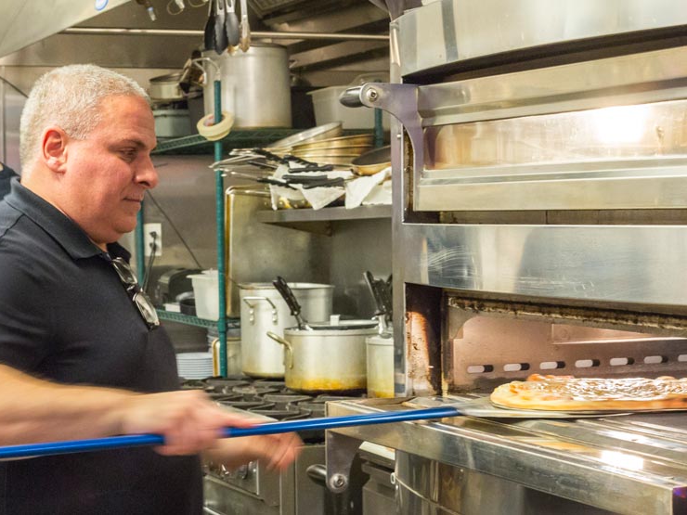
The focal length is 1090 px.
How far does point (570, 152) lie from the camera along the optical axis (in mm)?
1522

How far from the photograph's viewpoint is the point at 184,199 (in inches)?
198

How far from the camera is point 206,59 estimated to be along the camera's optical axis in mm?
3995

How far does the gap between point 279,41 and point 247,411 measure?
2.12 m

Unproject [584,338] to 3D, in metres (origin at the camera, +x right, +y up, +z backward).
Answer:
(0.44, -0.15, -1.97)

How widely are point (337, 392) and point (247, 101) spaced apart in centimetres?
122

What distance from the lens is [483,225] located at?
1.64 m

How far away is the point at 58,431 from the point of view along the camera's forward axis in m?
1.55

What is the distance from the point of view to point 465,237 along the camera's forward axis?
1679 millimetres

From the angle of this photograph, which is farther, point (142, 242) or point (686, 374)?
point (142, 242)

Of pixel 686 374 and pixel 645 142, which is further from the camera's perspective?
pixel 686 374

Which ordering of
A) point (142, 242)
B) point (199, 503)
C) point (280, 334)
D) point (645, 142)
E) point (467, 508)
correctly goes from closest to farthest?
point (645, 142)
point (467, 508)
point (199, 503)
point (280, 334)
point (142, 242)

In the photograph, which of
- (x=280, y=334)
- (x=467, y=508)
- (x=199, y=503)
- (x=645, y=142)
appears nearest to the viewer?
(x=645, y=142)

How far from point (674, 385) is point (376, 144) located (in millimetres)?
2233

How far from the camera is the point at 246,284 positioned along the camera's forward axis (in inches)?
152

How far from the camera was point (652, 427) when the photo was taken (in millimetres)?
1488

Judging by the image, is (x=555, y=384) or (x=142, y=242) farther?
(x=142, y=242)

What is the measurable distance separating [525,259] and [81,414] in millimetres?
667

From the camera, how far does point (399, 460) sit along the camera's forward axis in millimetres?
1891

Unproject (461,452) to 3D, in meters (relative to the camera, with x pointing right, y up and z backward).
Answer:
(0.16, -0.26, -1.46)

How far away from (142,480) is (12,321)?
369mm

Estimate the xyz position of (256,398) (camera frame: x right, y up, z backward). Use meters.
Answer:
(-0.26, -0.42, -3.28)

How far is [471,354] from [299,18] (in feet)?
9.07
